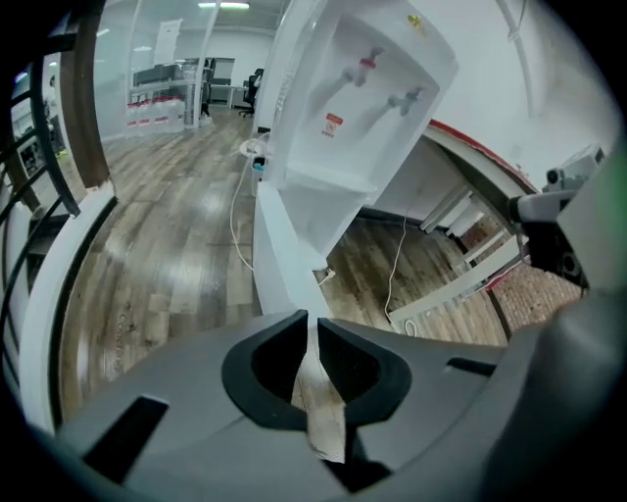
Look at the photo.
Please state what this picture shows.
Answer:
The picture shows a fisheye view from a gripper in an indoor workspace, facing a white water dispenser with a wood-look floor around it.
Report the depth value at the floor at x=186, y=212. Measure in cm. No need to be exact. Just the number.
Answer:
63
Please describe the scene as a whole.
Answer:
A wide-angle camera looks past dark gripper jaws toward a white water dispenser that appears tilted in the view. Behind it, a wood-look floor extends into an office-like area with a glass partition and dark chairs. A white-framed table stands to the right, and dark metal bars are visible on the left.
What's the z-distance of the point at x=341, y=164 from the camera in cm? No need to be exact. Just the number.
Answer:
31
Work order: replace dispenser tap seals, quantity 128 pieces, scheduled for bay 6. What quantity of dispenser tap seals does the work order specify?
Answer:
The work order specifies 128 pieces.
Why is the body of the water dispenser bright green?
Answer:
It is white, not green.
